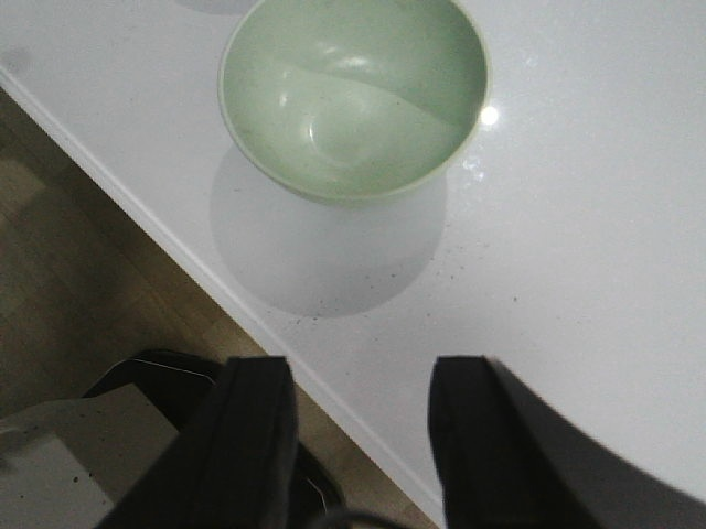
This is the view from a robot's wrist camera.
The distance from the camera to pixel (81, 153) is 332 mm.
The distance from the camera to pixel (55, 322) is 1178 mm.
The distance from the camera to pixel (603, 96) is 329 mm.
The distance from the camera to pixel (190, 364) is 1080 mm.
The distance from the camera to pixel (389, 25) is 303 mm.
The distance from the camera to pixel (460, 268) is 301 mm.
